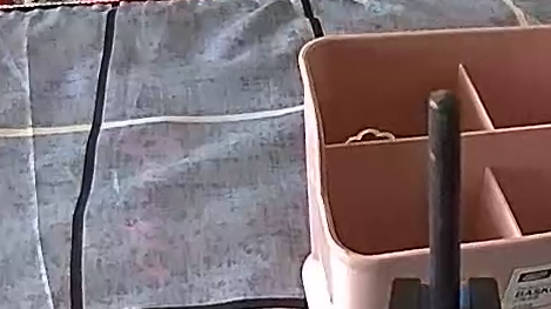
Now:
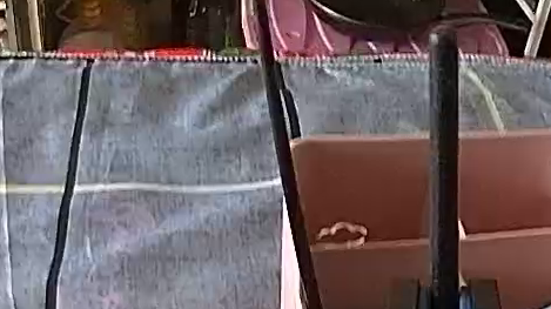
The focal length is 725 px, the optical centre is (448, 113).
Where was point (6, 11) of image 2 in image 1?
out of view
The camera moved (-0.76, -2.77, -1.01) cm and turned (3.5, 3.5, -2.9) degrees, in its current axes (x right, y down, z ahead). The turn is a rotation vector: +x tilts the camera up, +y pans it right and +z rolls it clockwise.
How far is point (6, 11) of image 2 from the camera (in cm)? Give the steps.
In image 1: out of view, so can't triangulate
Depth: about 111.0 cm
